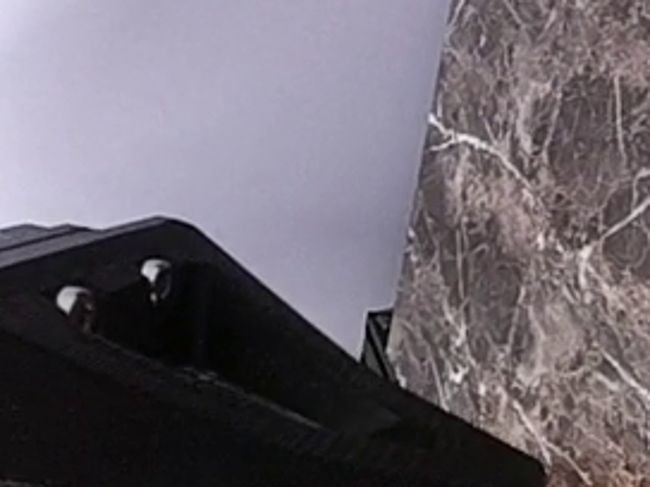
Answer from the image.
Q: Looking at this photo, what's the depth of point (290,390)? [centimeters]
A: 12.3 centimeters
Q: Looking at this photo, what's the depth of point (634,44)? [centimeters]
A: 30.3 centimeters
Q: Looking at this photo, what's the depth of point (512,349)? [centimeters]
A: 40.7 centimeters
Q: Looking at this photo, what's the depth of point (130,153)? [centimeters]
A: 57.7 centimeters
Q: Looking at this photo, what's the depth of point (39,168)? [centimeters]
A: 57.0 centimeters
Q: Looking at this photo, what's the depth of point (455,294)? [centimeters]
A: 49.0 centimeters
